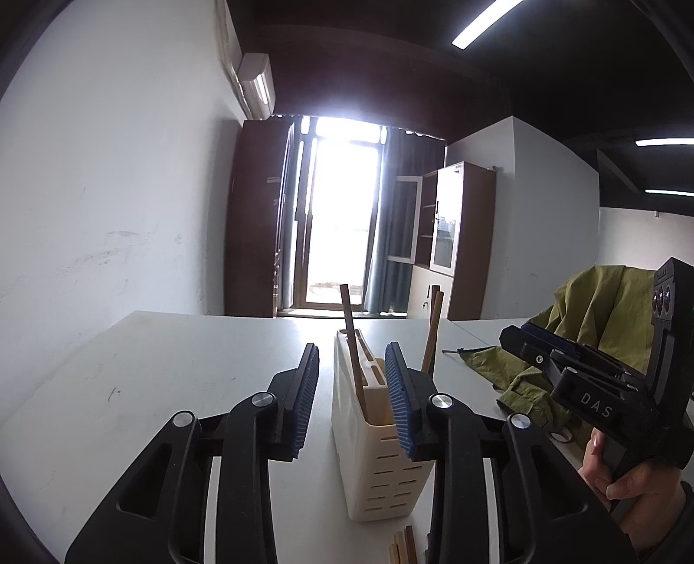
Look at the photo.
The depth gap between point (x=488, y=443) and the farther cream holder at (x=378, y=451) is 0.12 meters.
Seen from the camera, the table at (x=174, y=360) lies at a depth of 0.49 meters.
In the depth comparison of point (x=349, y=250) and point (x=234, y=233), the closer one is point (x=234, y=233).
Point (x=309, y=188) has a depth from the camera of 3.16 meters.
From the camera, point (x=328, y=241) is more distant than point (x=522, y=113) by 1.54 meters.
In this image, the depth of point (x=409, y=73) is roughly 2.15 meters.
